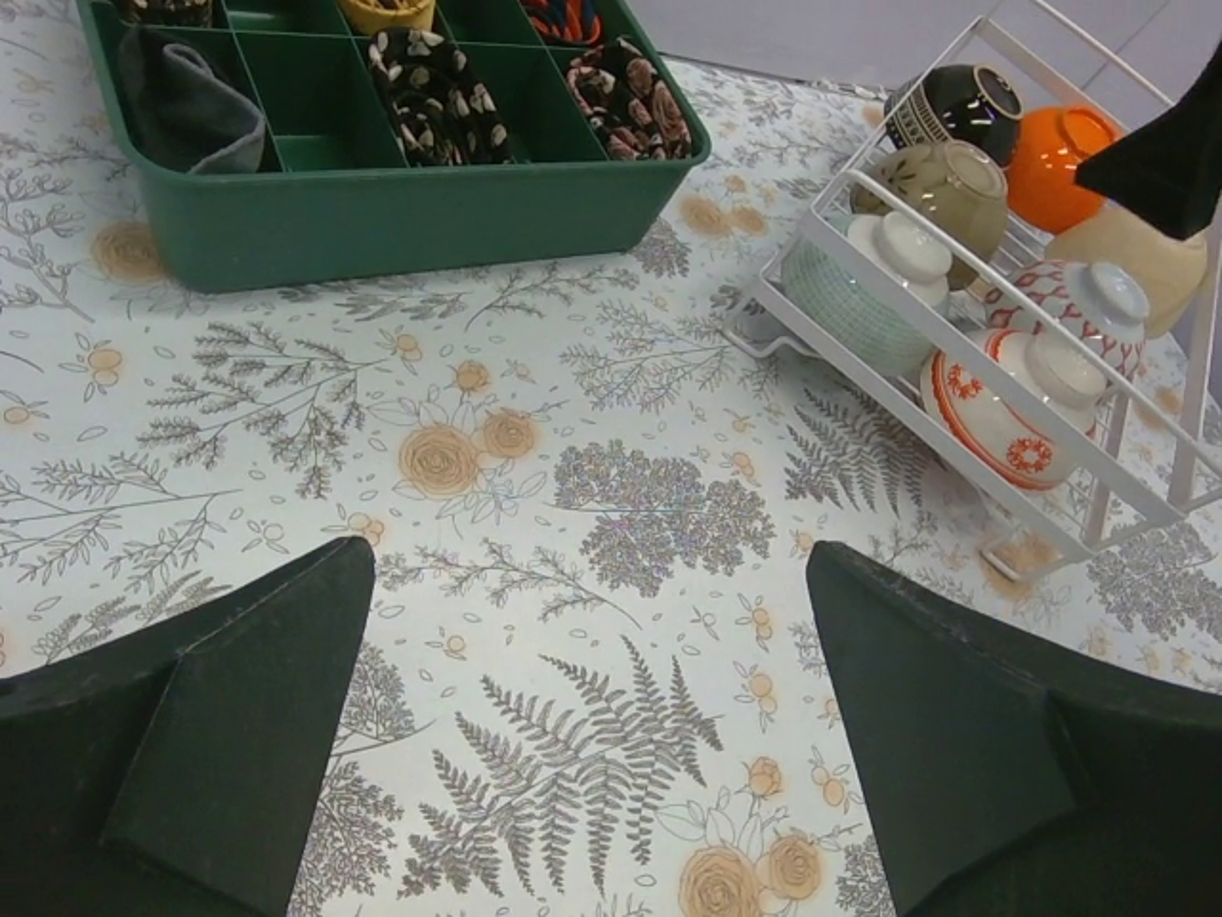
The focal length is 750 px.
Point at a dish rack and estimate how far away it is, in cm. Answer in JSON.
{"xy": [1104, 505], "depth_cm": 45.1}
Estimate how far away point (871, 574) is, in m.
0.120
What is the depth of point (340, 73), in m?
0.409
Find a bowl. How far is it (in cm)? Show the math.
Location: (1058, 138)
Edge pixels: (1046, 230), (1074, 107)
Size in pixels = √((1074 - 1046)² + (230 - 107)²) = 126 px
True size ≈ 9.8 cm
Depth = focal length · true size / size in pixels = 750 · 9.8 / 126 = 58.3 cm
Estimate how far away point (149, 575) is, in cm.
30.3
